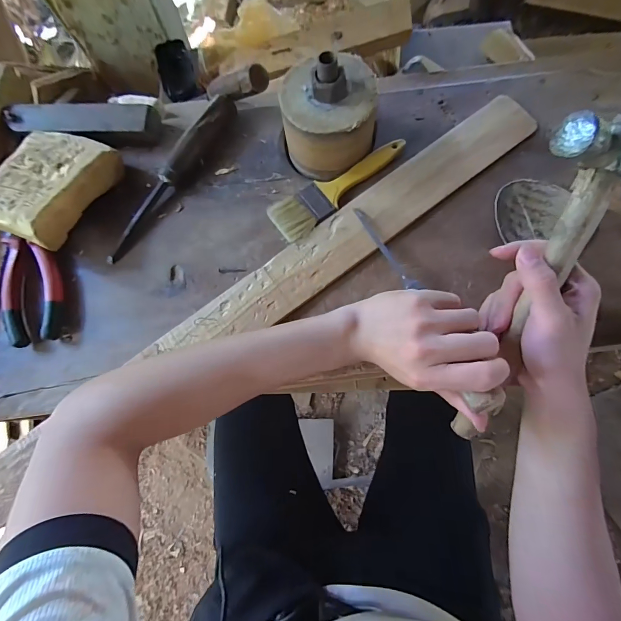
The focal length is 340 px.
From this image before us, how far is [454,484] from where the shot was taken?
1.810ft

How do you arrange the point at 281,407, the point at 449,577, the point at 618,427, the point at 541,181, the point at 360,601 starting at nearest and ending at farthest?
the point at 541,181, the point at 360,601, the point at 449,577, the point at 281,407, the point at 618,427

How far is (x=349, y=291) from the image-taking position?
372 millimetres

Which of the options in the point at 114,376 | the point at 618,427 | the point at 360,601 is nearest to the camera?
the point at 114,376

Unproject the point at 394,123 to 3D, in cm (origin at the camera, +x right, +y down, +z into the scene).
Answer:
(10.2, -22.7, 41.7)

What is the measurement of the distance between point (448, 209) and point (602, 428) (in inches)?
39.25

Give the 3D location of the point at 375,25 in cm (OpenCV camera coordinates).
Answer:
(9.2, -40.6, 49.0)

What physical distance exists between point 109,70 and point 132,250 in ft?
1.554

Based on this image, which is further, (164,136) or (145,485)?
(145,485)

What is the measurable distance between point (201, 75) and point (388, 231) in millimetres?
444

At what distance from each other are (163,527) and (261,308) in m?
1.020

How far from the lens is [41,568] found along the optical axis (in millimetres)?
207

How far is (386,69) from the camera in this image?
52.9 cm

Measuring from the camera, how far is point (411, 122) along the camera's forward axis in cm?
41.7

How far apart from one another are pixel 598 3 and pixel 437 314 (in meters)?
1.485

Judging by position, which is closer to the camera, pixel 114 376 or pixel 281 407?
pixel 114 376

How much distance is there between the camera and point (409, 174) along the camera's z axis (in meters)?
0.395

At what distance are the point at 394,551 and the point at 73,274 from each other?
0.572m

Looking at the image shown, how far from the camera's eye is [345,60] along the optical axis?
35.7 cm

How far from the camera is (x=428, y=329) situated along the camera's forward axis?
0.265m

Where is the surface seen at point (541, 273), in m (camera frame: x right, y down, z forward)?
(0.181, -0.029, 0.269)

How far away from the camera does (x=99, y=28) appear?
0.565 metres

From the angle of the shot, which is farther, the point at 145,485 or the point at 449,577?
the point at 145,485
